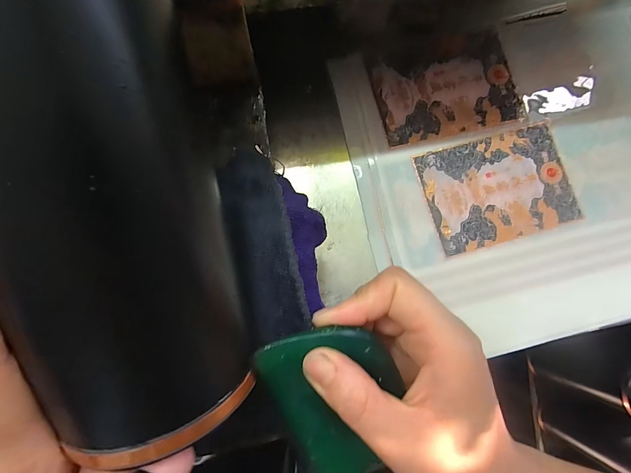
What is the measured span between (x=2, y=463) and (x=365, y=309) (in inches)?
5.42

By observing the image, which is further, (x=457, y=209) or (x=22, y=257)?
(x=457, y=209)

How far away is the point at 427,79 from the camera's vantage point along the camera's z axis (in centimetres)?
30.1

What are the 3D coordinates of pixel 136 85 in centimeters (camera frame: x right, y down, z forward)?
(-5.7, -4.8, 10.2)

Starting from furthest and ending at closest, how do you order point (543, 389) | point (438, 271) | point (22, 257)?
point (543, 389), point (438, 271), point (22, 257)

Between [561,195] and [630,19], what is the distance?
0.216 m

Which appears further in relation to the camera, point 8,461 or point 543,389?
point 543,389

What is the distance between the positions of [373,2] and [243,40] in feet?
0.583

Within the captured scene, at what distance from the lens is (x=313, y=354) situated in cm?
14.0

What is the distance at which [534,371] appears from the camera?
0.565m

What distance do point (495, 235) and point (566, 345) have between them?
0.382 m

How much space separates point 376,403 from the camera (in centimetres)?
13.2

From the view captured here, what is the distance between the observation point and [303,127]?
0.959ft

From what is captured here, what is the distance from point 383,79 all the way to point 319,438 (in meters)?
0.290

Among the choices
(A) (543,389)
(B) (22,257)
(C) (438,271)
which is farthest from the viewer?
(A) (543,389)

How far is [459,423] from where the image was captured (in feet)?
0.427

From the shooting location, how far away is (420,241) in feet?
0.927

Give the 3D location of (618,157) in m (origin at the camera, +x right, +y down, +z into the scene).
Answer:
(0.288, -0.075, 0.305)

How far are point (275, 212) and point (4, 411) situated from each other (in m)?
0.129

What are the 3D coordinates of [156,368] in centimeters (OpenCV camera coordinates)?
(-6.0, 5.0, 12.2)

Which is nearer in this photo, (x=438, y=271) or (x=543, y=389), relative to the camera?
(x=438, y=271)

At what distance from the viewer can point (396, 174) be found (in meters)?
0.290

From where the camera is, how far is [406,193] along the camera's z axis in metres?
0.288
